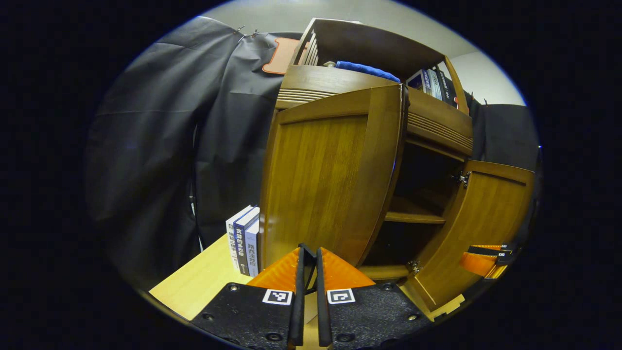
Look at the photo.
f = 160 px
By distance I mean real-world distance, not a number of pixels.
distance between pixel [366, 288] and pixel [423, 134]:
0.355 m
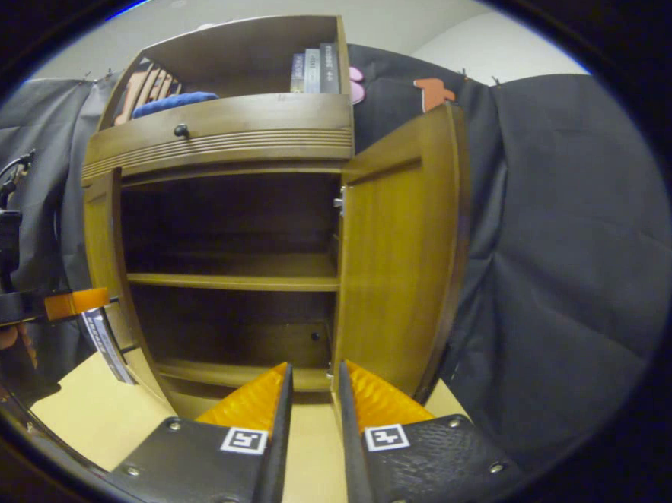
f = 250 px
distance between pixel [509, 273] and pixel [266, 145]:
1.005 m
